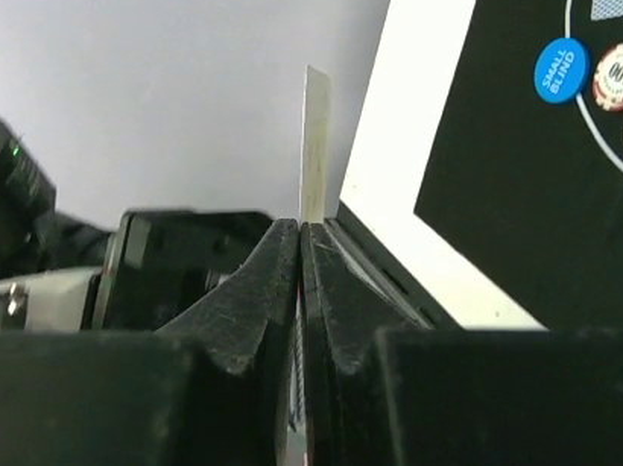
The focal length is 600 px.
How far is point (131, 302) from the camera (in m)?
0.278
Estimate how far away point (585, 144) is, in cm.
43.3
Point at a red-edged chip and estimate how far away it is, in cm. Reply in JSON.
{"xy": [620, 82], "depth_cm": 39.9}
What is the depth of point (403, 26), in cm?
67.9
